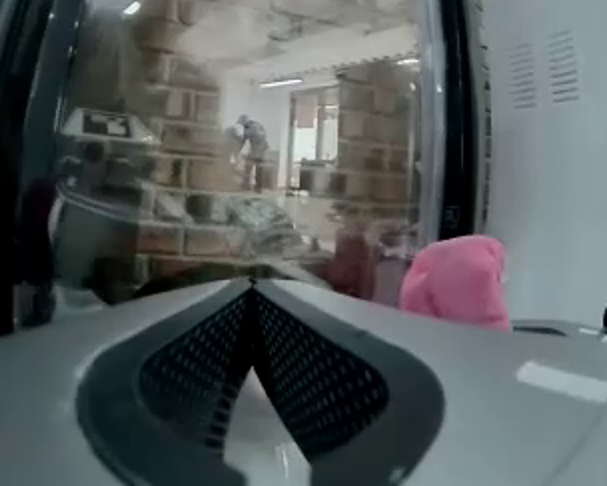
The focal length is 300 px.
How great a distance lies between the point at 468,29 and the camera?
23.6cm

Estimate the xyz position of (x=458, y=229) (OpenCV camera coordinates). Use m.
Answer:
(0.146, -0.007, 0.283)

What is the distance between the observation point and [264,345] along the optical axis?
0.114 m

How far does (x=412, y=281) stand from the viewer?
0.739ft

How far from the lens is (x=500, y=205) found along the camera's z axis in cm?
53.7

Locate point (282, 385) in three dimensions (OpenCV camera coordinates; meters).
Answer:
(-0.006, 0.050, 0.109)

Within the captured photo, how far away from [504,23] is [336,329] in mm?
667

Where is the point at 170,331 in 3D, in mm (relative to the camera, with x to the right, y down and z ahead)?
(-34, 25, 79)

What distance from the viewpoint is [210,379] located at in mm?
98

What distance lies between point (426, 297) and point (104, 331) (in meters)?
0.198

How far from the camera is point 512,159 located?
50.0cm

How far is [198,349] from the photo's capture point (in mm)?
89

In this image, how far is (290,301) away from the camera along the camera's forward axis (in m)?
0.103

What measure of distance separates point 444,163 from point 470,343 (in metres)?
0.244

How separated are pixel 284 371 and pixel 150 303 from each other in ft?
0.161

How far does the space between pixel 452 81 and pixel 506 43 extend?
0.376m

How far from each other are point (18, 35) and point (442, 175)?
0.323m

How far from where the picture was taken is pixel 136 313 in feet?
0.272
